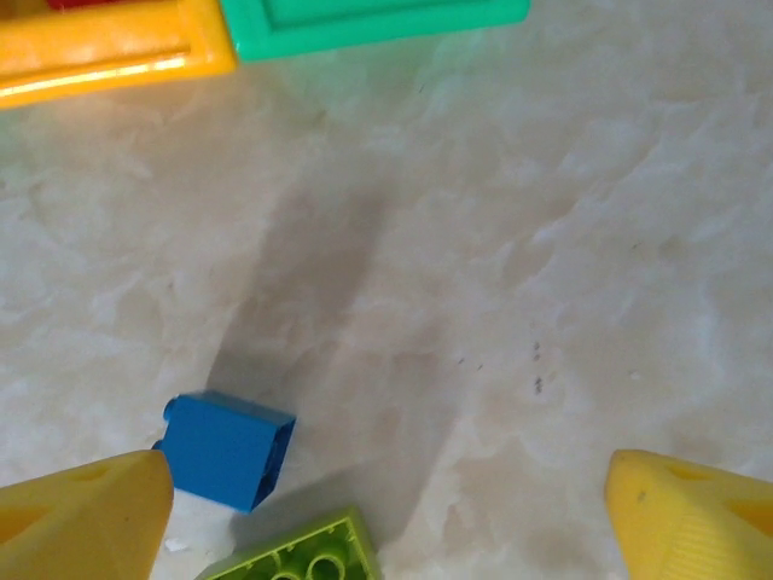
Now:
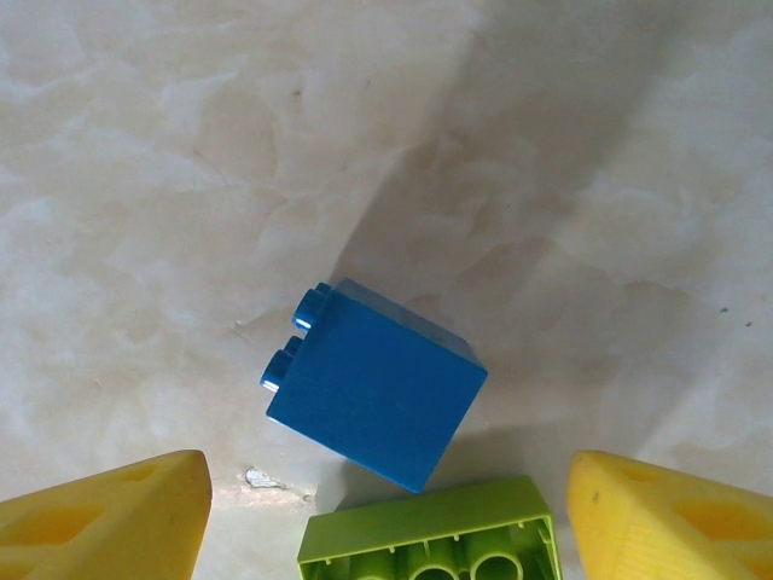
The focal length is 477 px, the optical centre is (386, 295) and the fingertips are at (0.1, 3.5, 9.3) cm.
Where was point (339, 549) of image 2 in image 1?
[217, 572]
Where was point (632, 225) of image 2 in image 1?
[385, 320]
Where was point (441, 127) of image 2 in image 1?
[257, 287]
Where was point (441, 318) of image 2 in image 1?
[277, 404]
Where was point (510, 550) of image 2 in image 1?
[331, 552]
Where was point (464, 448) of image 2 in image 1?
[311, 493]
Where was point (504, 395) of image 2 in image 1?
[329, 449]
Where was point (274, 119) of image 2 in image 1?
[159, 303]
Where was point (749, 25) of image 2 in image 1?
[424, 195]
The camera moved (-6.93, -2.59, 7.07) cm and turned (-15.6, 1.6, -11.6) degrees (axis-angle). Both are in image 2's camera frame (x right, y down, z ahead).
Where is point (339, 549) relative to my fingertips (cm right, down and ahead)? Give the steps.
Same point in image 1: (217, 572)
Lens distortion: small
Without the rotation = (217, 572) rotated by (15.6, -1.6, 11.6) degrees = (184, 386)
Disparity in y = 386 − 549 = -163 px
Pixels from centre = 386 − 295 = 91 px
Depth = (focal length × move down − pixels from centre × move ahead) ÷ disparity = (477 × (-2.59) − 91 × 7.07) ÷ (-163) = (-1235.43 − 643.37) ÷ (-163) = -1878.8 ÷ (-163) = 11.5 cm
Right of the camera = (x − centre x) × depth ÷ focal length = (339 − 386) × 11.5 ÷ 477 = -1.1 cm
Down from the camera = (y − centre y) × depth ÷ focal length = (549 − 295) × 11.5 ÷ 477 = 6.1 cm
From the fingertips = (right, down, depth) − fingertips = (-1.1, 6.1, 11.5) − (0.1, 3.5, 9.3) = (-1.2, 2.6, 2.2) cm
Between the fingers? no
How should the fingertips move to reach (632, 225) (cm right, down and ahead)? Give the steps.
Same point in image 1: (385, 320)
Lens distortion: small
Without the rotation = (385, 320) rotated by (15.6, -1.6, 11.6) degrees = (380, 187)
Disparity in x = 380 − 632 = -252 px
Pixels from centre = 380 − 386 = -6 px
Depth = (focal length × move right − pixels from centre × move ahead) ÷ disparity = (477 × (-6.93) − (-6) × 7.07) ÷ (-252) = (-3305.61 − (-42.42)) ÷ (-252) = -3263.19 ÷ (-252) = 12.9 cm
Right of the camera = (x − centre x) × depth ÷ focal length = (632 − 386) × 12.9 ÷ 477 = 6.7 cm
Down from the camera = (y − centre y) × depth ÷ focal length = (225 − 295) × 12.9 ÷ 477 = -1.9 cm
From the fingertips = (right, down, depth) − fingertips = (6.7, -1.9, 12.9) − (0.1, 3.5, 9.3) = (6.6, -5.4, 3.6) cm
Between the fingers? no
